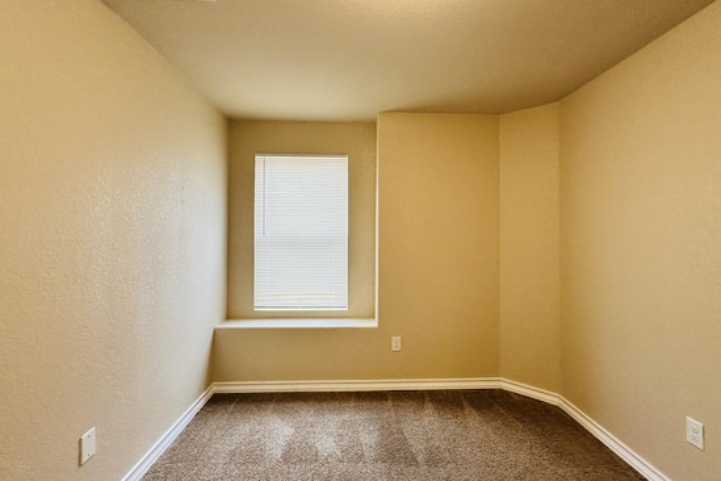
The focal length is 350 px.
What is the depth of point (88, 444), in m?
1.527
